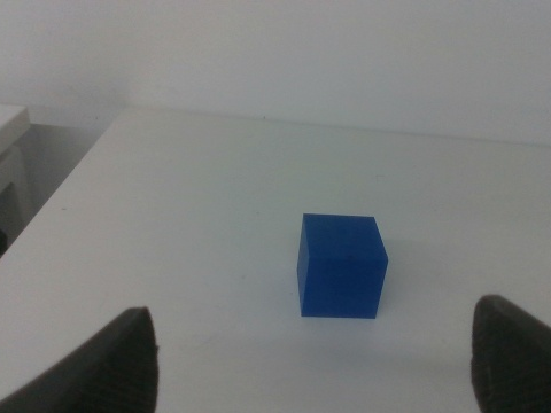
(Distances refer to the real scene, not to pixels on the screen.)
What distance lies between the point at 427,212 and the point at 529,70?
0.243 metres

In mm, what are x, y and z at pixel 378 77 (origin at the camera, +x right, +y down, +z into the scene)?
(119, -150, 596)

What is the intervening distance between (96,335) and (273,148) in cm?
47.6

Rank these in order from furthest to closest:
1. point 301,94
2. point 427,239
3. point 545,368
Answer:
point 301,94 > point 427,239 > point 545,368

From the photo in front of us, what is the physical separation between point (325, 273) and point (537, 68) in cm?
41.9

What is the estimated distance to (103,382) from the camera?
3.60 inches

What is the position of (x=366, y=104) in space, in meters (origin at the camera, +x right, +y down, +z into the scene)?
(0.109, -0.121, 0.615)

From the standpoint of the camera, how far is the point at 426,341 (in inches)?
13.00

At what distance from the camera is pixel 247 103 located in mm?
628

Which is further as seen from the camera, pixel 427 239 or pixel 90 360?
pixel 427 239

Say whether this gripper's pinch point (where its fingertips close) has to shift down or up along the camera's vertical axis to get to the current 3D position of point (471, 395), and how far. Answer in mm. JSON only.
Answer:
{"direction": "down", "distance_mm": 80}

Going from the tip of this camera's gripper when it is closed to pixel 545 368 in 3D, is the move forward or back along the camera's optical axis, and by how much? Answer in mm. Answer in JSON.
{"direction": "back", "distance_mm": 33}

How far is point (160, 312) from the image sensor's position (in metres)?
0.343

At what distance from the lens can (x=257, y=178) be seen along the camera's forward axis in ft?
1.672

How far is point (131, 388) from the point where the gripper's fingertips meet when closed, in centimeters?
4.2

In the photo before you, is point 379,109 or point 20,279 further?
point 379,109

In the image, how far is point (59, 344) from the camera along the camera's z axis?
31.6 cm

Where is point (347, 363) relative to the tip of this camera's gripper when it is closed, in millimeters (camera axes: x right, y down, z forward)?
(32, 66, 194)

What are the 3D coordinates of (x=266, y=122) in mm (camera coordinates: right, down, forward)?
(-10, -103, 634)

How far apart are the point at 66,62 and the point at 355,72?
1.098ft

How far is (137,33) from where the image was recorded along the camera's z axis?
0.597 m

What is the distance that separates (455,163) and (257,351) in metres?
0.352

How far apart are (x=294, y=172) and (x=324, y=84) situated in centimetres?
14.2

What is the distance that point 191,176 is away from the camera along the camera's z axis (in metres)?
0.504

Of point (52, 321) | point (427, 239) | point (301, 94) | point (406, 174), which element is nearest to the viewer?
point (52, 321)

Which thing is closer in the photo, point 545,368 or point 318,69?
point 545,368

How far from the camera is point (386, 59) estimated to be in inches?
23.01
